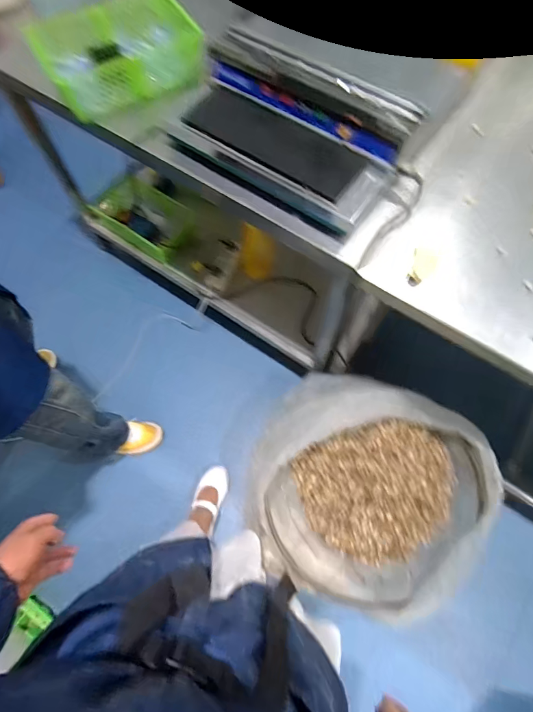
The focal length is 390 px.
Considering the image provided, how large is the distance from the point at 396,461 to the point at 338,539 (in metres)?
0.274

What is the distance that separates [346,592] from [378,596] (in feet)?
0.278

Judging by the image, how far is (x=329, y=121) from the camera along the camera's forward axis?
75.2 cm

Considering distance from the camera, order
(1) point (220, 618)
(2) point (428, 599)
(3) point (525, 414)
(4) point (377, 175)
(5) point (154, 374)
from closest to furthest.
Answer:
1. (1) point (220, 618)
2. (4) point (377, 175)
3. (2) point (428, 599)
4. (3) point (525, 414)
5. (5) point (154, 374)

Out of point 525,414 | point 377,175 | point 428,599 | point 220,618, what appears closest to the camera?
point 220,618

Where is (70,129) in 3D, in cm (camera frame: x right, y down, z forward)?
(-58.7, -68.0, 115.7)

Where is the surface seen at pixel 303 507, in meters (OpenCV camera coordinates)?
(0.108, 0.439, 1.120)

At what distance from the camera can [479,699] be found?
102.5 cm

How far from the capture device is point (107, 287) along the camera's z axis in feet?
5.022

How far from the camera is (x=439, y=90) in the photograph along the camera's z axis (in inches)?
29.28

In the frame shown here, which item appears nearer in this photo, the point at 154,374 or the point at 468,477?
the point at 468,477

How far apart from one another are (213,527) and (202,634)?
0.811 m

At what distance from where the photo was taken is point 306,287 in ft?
4.272

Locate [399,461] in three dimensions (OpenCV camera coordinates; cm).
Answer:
(37.7, 29.9, 109.7)

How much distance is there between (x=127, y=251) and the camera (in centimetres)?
145.1

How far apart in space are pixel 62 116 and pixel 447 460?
1.476m

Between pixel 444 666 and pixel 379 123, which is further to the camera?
pixel 444 666

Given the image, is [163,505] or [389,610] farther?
[163,505]

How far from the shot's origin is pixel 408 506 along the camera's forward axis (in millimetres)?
1080

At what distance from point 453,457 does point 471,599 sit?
1.365 feet

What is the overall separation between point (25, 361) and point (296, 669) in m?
0.645

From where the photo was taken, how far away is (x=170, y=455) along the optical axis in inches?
51.07

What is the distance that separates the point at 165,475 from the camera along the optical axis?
1.275m
